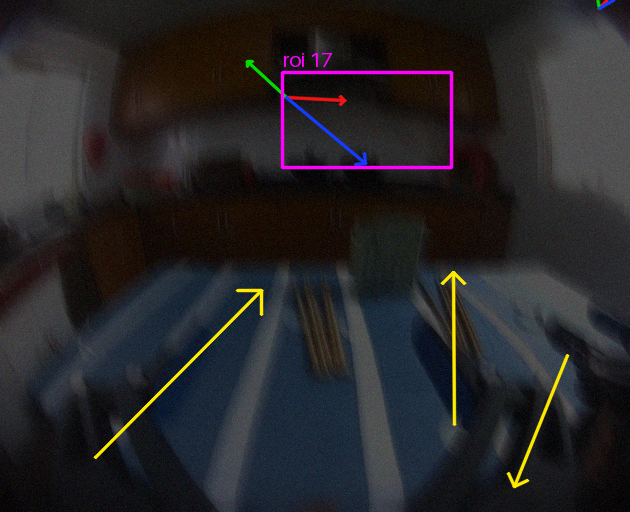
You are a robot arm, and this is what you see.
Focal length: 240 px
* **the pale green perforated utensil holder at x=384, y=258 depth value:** 41.1 cm
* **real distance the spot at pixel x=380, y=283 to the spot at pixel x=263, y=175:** 180.6 cm
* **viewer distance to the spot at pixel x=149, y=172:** 193.3 cm
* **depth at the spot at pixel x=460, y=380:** 6.5 cm
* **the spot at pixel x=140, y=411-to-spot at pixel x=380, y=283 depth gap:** 38.4 cm
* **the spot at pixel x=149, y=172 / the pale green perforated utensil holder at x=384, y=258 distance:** 251.4 cm
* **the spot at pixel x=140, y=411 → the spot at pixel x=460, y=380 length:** 10.3 cm
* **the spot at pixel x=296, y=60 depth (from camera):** 162.5 cm
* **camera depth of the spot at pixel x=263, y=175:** 197.4 cm
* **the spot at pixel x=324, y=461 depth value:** 15.3 cm
